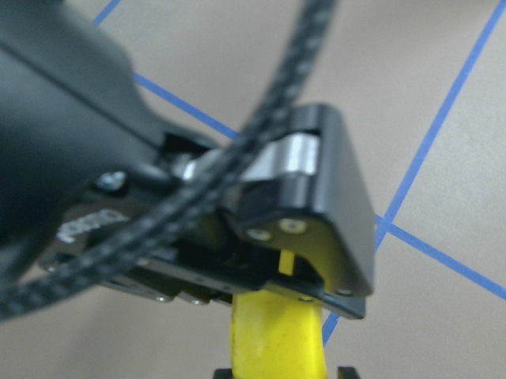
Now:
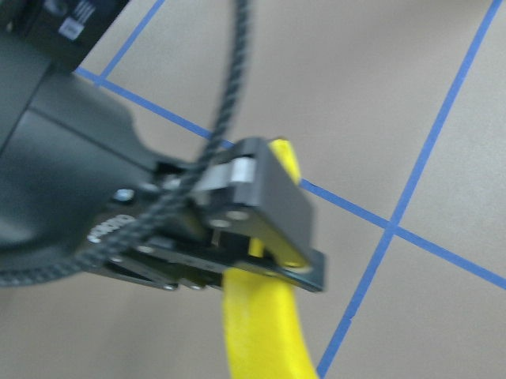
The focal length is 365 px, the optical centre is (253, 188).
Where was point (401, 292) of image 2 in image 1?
[391, 293]
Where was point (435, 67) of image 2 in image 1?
[439, 59]
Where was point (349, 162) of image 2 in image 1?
hidden
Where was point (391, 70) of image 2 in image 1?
[395, 59]
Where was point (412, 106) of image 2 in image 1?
[414, 98]
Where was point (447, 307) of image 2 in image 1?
[437, 311]
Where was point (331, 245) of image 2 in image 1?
hidden
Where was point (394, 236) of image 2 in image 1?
[387, 234]
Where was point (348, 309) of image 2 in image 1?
hidden
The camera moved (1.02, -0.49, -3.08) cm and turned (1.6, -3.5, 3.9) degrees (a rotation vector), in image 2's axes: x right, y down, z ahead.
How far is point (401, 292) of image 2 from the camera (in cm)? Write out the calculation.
Same point in image 1: (391, 293)
Lens distortion: small
Corrected for the turn = (391, 293) rotated by (-1.6, 3.5, -3.9) degrees = (426, 296)
Shift in x = 426 - 401 = 25 px
Pixels from centre = 426 - 253 = 173 px
Depth = (focal length · move right - pixels from centre · move ahead) / shift = (365 · 1.02 - 173 · (-3.08)) / 25 = (372.3 - (-532.84)) / 25 = 905.14 / 25 = 36.2 cm
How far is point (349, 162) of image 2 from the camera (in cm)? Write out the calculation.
Same point in image 1: hidden, so can't triangulate
Depth ≈ 40.9 cm
